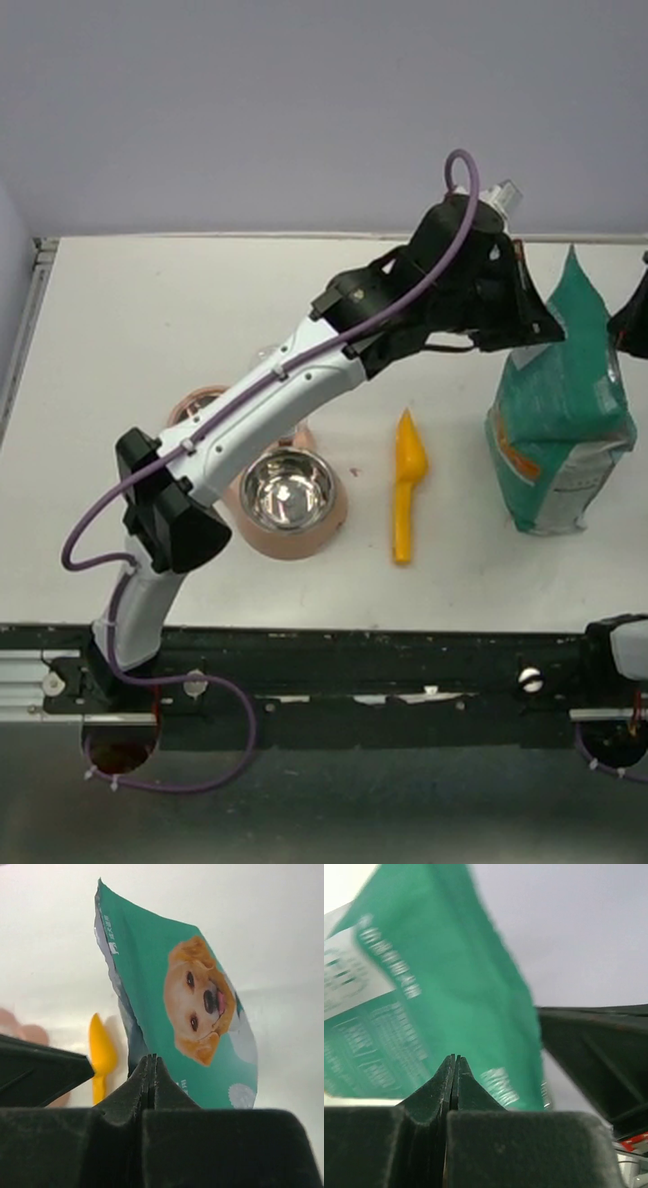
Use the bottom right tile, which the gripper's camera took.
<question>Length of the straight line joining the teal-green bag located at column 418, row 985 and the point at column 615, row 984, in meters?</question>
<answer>Around 0.415 meters, point to point.</answer>
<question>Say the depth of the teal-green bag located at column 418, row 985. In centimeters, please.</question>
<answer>It's 17.6 centimeters away.</answer>
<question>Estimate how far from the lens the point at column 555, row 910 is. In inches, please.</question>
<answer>About 18.4 inches.</answer>
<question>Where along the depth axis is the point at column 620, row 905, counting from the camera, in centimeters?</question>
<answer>Depth: 42.5 centimeters.</answer>
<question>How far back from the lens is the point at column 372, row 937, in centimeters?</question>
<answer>It's 15.0 centimeters away.</answer>
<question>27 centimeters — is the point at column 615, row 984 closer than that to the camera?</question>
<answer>no</answer>
